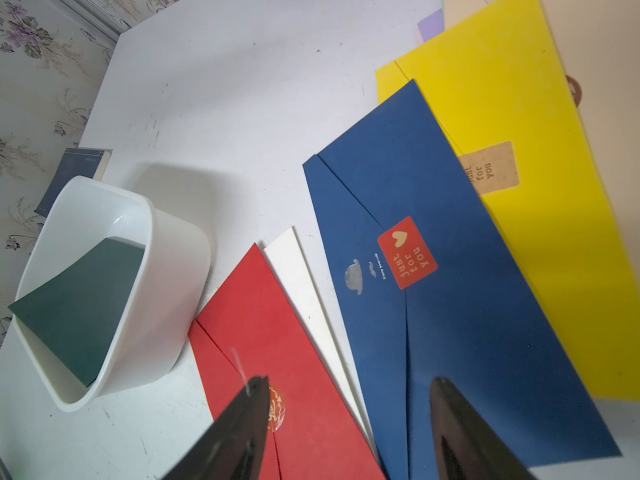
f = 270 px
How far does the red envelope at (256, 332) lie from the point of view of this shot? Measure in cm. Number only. 22.2
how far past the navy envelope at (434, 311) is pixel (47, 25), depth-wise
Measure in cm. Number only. 42.8
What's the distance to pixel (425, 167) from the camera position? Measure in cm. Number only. 17.6
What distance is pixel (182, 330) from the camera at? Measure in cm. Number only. 25.7
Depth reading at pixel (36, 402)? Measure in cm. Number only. 39.6
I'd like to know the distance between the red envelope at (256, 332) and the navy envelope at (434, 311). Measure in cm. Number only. 14.0
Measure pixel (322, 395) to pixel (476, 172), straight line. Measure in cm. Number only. 16.6
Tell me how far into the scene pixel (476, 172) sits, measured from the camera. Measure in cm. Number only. 15.6
